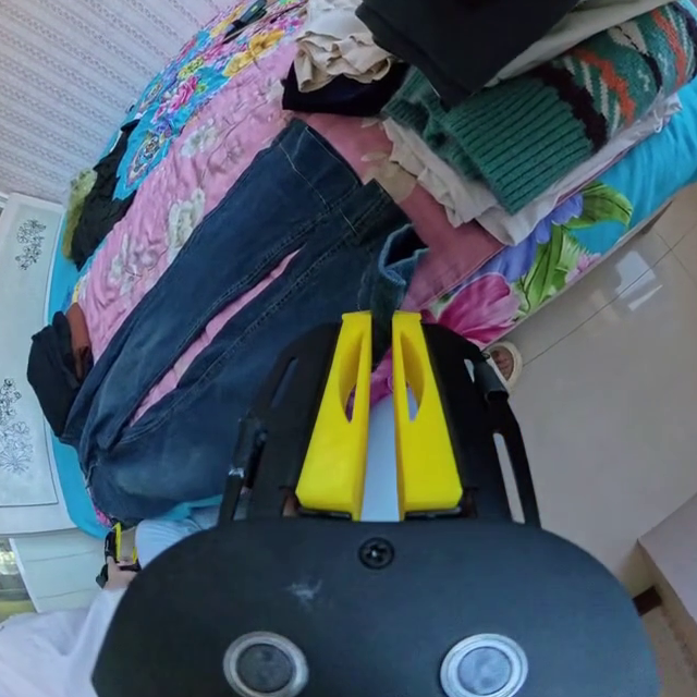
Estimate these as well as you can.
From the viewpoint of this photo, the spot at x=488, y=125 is 209 mm away.
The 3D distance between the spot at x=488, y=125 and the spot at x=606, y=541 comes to 1156 mm.
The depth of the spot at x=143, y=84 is 1208 mm.
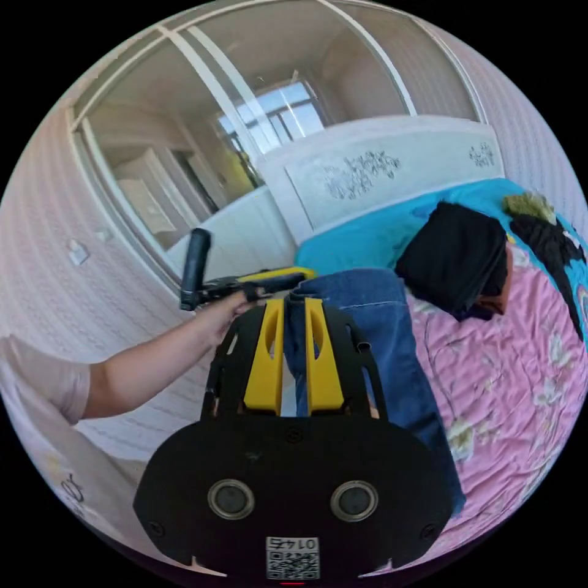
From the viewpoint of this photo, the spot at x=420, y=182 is 774 mm away.
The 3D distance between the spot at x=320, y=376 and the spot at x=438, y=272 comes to 498 mm.
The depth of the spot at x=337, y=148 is 697 mm.
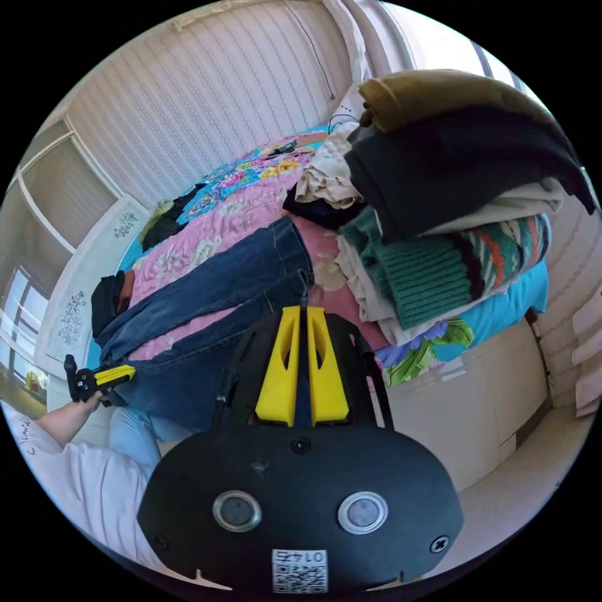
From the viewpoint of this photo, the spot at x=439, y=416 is 599 mm away.
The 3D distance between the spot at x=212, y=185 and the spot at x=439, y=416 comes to 2141 mm.
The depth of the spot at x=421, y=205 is 125 mm.
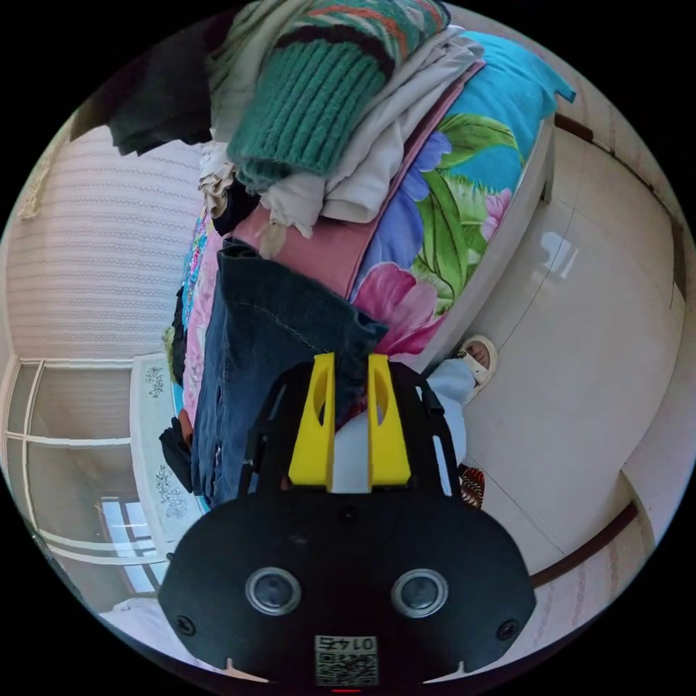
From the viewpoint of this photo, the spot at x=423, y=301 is 181 mm away.
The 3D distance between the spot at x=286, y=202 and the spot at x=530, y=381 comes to 759 mm.
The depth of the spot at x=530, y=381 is 492 mm.
